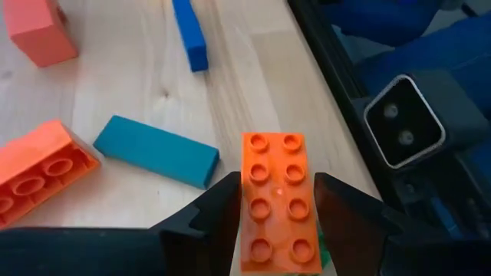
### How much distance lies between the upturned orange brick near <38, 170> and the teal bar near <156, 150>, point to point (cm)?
Estimated: 5.8 cm.

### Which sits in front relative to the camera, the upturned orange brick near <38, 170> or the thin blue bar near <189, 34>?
I'd say the upturned orange brick.

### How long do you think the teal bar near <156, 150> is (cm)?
My estimate is 7.3 cm.

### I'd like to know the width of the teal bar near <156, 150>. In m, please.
Approximately 0.026 m.

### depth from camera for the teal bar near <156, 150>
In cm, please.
The depth is 14.8 cm.

